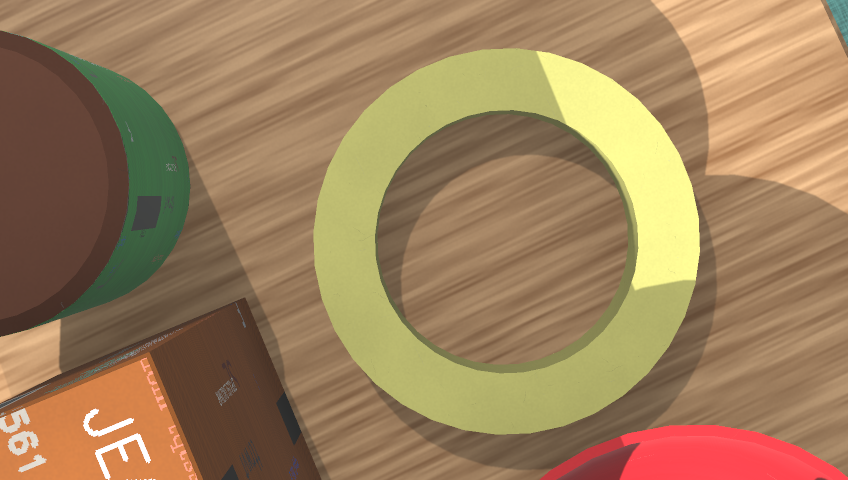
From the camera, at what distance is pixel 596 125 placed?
472 mm

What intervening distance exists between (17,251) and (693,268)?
0.636ft

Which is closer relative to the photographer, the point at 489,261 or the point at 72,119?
the point at 72,119

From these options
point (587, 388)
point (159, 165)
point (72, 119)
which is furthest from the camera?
point (587, 388)

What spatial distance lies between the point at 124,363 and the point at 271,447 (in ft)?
0.357

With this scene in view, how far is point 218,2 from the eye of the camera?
0.495 metres

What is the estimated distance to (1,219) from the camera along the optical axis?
15.22 inches

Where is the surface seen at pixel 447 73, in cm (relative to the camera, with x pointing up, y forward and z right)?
(4.8, 47.1, 0.7)

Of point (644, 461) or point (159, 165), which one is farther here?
point (644, 461)

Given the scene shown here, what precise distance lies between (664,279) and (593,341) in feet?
0.089

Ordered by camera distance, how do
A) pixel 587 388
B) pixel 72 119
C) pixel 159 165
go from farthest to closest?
1. pixel 587 388
2. pixel 159 165
3. pixel 72 119

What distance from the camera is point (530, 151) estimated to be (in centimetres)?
49.6

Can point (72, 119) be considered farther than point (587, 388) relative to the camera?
No

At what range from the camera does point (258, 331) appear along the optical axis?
49.3cm

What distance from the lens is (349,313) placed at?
47.3cm

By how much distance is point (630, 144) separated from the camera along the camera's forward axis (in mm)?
472

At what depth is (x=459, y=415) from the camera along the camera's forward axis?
1.556 feet

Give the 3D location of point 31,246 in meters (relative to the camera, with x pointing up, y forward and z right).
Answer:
(-0.002, 0.387, -0.093)

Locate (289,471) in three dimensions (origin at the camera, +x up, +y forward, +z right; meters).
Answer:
(-0.062, 0.440, -0.036)

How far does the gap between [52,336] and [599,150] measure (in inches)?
6.86

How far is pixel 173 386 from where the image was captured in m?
0.333

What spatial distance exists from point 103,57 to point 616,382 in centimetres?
18.2

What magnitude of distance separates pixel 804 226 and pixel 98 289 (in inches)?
8.49
